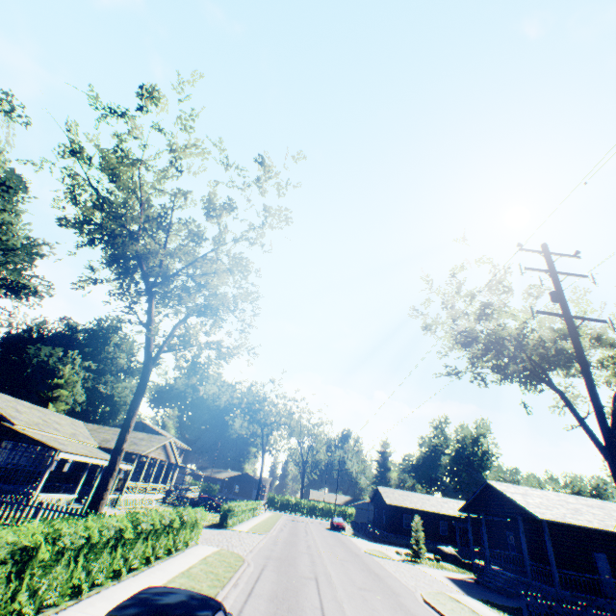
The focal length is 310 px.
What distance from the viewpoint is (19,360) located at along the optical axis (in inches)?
2072

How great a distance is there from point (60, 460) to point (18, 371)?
36.7m

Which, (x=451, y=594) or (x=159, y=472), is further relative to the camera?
(x=159, y=472)

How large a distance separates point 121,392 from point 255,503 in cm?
3531

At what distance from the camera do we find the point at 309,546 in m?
25.4

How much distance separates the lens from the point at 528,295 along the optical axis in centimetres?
1686

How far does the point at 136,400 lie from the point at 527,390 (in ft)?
72.6

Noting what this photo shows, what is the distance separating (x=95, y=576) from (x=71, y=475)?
84.4 feet

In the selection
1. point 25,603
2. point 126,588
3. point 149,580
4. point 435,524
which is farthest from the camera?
point 435,524

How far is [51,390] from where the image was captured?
156ft

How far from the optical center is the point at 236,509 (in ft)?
91.7

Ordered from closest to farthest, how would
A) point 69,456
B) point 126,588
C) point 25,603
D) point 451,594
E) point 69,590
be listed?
point 25,603 → point 69,590 → point 126,588 → point 451,594 → point 69,456

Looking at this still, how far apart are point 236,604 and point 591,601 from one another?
20.7m

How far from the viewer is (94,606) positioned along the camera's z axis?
796 cm

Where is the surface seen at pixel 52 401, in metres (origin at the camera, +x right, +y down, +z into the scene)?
(-39.02, 14.33, 47.03)

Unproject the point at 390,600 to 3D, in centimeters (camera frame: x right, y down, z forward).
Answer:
(373, 1326, 1398)

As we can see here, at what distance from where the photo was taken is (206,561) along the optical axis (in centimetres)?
1434

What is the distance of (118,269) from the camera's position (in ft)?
67.9

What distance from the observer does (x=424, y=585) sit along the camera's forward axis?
59.3 feet

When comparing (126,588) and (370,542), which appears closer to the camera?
(126,588)

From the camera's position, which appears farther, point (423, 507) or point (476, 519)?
point (423, 507)

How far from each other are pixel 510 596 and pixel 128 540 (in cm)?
2320

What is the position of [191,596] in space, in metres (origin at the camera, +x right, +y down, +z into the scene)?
(-1.94, 4.77, 5.10)
